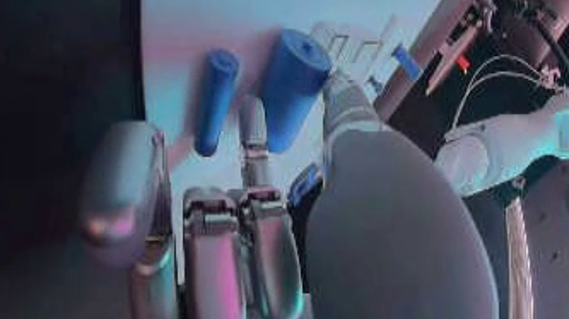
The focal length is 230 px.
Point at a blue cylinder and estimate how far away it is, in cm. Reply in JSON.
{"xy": [222, 67], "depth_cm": 9.6}
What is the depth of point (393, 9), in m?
0.205
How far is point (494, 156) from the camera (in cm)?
35.0
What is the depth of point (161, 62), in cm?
8.4
